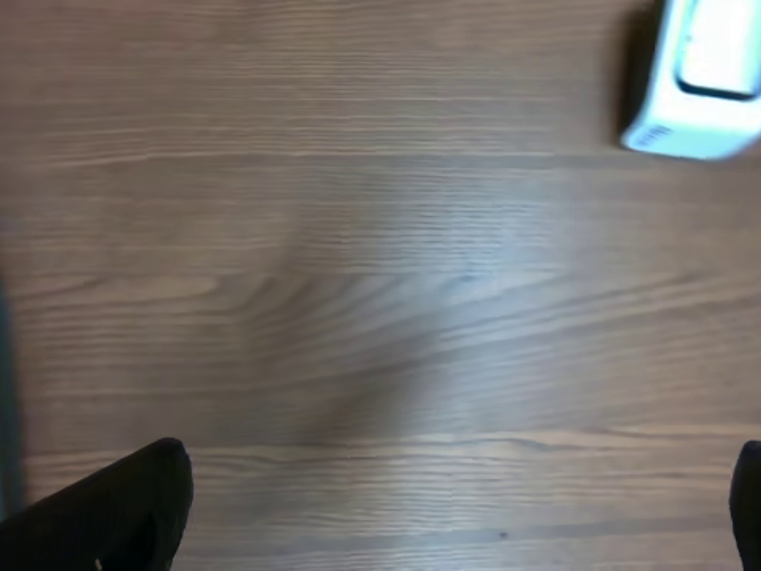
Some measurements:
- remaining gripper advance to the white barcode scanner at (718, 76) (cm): 30.1
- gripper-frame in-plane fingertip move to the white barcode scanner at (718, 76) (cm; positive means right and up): (+17.8, +4.8)
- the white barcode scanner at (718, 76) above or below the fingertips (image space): above
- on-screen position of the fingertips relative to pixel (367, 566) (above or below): above
